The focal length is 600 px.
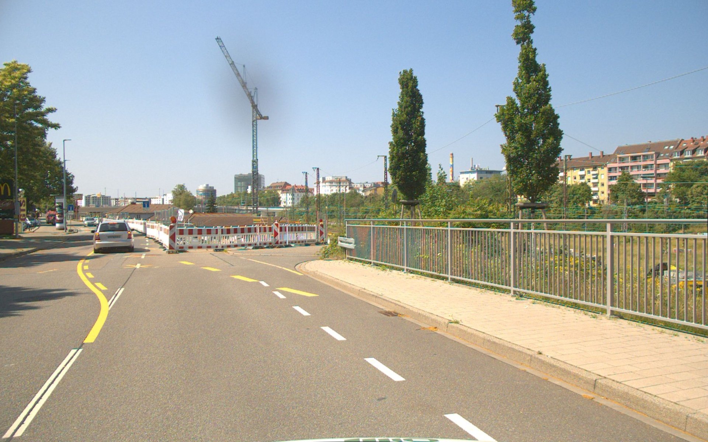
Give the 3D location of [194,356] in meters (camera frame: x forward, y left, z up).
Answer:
(6.73, 1.86, -1.50)

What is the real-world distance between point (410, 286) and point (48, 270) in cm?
1253

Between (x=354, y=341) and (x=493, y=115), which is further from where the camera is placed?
(x=493, y=115)

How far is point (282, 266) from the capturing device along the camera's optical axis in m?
18.3

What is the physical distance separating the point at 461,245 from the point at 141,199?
51.2 m

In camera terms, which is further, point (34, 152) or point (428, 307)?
point (34, 152)

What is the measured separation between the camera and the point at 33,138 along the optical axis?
4823 centimetres

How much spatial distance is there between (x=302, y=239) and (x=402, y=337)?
2461 cm

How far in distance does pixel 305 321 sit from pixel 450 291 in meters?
3.36

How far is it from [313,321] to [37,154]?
4862cm

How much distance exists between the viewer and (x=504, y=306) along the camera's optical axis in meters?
9.22

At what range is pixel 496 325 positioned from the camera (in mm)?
7816

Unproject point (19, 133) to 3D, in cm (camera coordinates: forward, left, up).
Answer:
(4826, 2757, 647)

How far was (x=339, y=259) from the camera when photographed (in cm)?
2040

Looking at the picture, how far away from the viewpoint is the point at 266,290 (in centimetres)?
1281

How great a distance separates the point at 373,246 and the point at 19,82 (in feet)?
139

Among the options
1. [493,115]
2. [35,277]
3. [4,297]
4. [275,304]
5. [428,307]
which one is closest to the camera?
[428,307]

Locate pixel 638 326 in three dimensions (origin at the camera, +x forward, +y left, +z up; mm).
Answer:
(7396, -3469, -1294)

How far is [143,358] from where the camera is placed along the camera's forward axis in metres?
6.66

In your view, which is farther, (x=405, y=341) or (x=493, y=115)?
(x=493, y=115)

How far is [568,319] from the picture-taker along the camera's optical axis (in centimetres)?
812

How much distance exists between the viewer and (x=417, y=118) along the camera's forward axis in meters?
20.1

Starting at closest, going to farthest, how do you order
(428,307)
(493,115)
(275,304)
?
(428,307) < (275,304) < (493,115)
